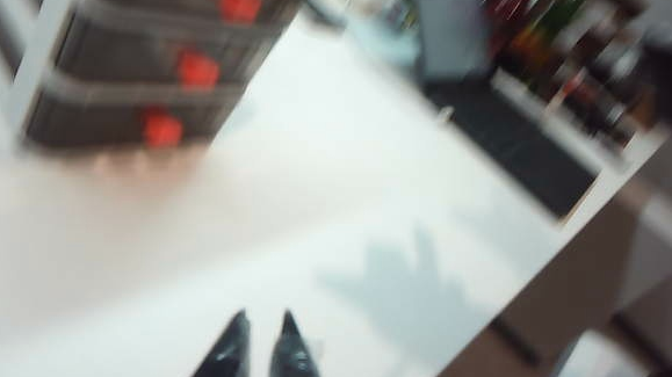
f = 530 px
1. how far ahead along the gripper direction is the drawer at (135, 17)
176 mm
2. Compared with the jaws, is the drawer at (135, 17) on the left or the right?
left
